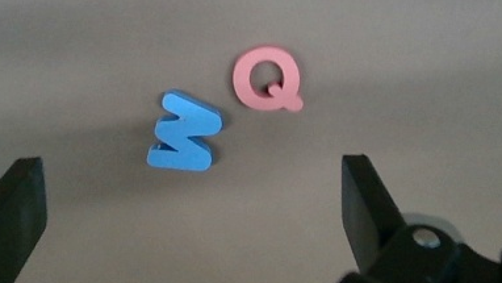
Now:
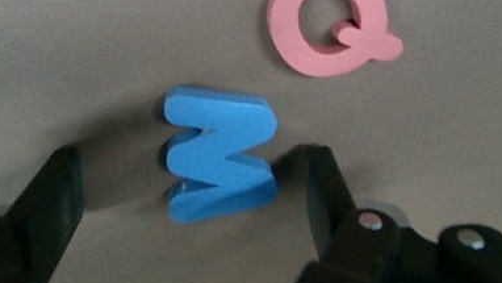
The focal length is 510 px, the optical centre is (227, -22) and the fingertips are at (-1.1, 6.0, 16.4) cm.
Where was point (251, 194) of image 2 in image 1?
[195, 162]
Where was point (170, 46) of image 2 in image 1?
[175, 66]
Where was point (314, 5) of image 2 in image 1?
[262, 68]
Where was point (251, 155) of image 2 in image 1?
[202, 140]
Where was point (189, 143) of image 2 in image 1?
[170, 123]
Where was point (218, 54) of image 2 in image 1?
[201, 79]
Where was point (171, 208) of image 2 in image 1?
[148, 156]
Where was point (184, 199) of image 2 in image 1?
[157, 153]
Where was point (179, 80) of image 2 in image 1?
[175, 86]
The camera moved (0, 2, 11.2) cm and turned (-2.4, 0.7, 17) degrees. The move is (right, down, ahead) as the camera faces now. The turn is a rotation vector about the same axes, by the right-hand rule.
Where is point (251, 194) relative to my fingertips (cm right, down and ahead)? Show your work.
Same point in image 1: (195, 162)
Lens distortion: small
With the camera's turn undone = (195, 162) rotated by (2.4, -0.7, -17) degrees = (241, 141)
Shift in y = 141 − 194 = -53 px
Pixels from centre = 141 − (-22) = 163 px
Depth = (focal length × move down − pixels from centre × move ahead) / shift = (510 × 2 − 163 × 11.2) / (-53) = (1020 − 1825.6) / (-53) = -805.6 / (-53) = 15.2 cm
Right of the camera = (x − centre x) × depth / focal length = (251 − 227) × 15.2 / 510 = 0.7 cm
Down from the camera = (y − centre y) × depth / focal length = (194 − (-22)) × 15.2 / 510 = 6.4 cm
From the fingertips = (right, down, depth) − fingertips = (0.7, 6.4, 15.2) − (-1.1, 6.0, 16.4) = (1.8, 0.4, -1.2) cm
If I closed now, would that point be between the fingertips? yes
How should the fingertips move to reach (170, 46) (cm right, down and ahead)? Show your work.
Same point in image 1: (175, 66)
Lens distortion: small
With the camera's turn undone = (175, 66) rotated by (2.4, -0.7, -17) degrees = (194, 57)
Shift in x = 194 − 170 = 24 px
Pixels from centre = 194 − 227 = -33 px
Depth = (focal length × move right − pixels from centre × move ahead) / shift = (510 × 0 − (-33) × 11.2) / 24 = (0 − (-369.6)) / 24 = 369.6 / 24 = 15.4 cm
Right of the camera = (x − centre x) × depth / focal length = (170 − 227) × 15.4 / 510 = -1.7 cm
Down from the camera = (y − centre y) × depth / focal length = (46 − (-22)) × 15.4 / 510 = 2.1 cm
From the fingertips = (right, down, depth) − fingertips = (-1.7, 2.1, 15.4) − (-1.1, 6.0, 16.4) = (-0.6, -3.9, -1.0) cm
If I closed now, would that point be between the fingertips? no
